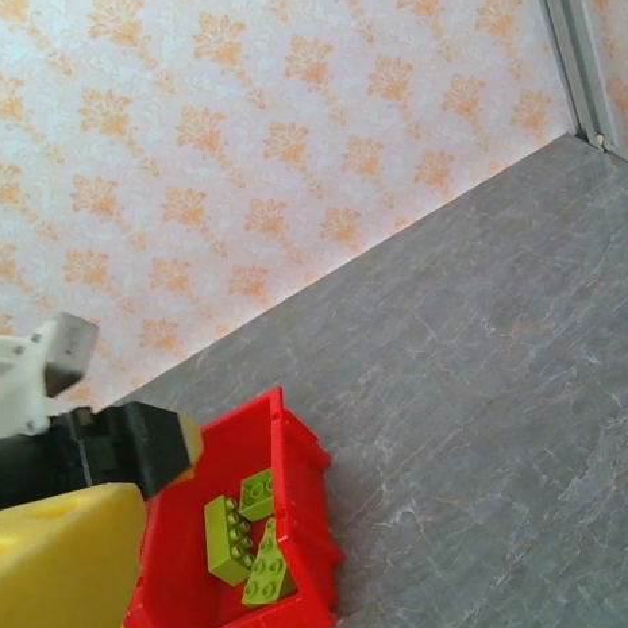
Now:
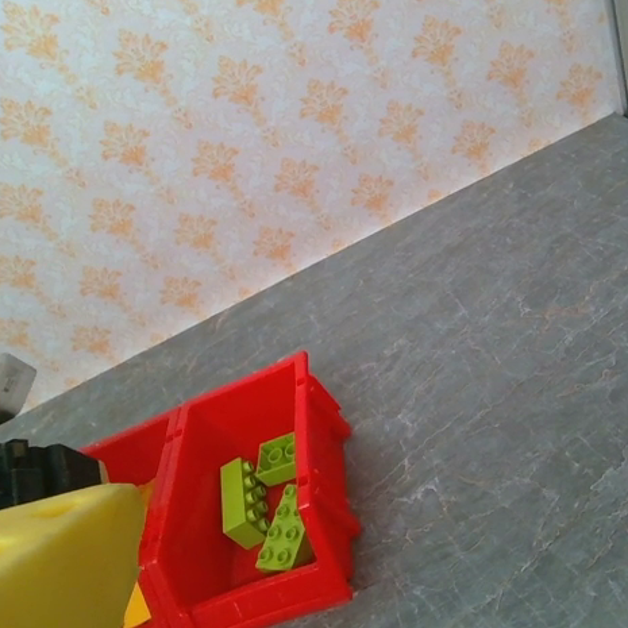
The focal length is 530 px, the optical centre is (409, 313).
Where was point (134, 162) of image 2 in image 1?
[105, 212]
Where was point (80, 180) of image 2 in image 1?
[52, 233]
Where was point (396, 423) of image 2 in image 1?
[373, 449]
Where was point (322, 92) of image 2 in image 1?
[283, 133]
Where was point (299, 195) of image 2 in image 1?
[269, 232]
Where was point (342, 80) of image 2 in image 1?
[302, 120]
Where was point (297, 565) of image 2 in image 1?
[282, 597]
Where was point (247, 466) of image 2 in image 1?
[231, 503]
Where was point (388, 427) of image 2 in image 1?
[365, 454]
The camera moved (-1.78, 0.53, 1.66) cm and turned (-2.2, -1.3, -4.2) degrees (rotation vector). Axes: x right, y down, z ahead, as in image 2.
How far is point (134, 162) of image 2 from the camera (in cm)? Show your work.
Match in image 1: (105, 212)
Lens distortion: small
Corrected for the turn = (105, 212) rotated by (2.2, 1.3, 4.2) degrees = (127, 171)
Disparity in y = 171 - 162 = 9 px, too small to triangulate
Estimated depth: about 59.0 cm
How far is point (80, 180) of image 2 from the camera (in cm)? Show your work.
Match in image 1: (52, 233)
Lens distortion: small
Corrected for the turn = (52, 233) rotated by (2.2, 1.3, 4.2) degrees = (74, 188)
Disparity in y = 188 - 180 = 8 px, too small to triangulate
Estimated depth: about 58.9 cm
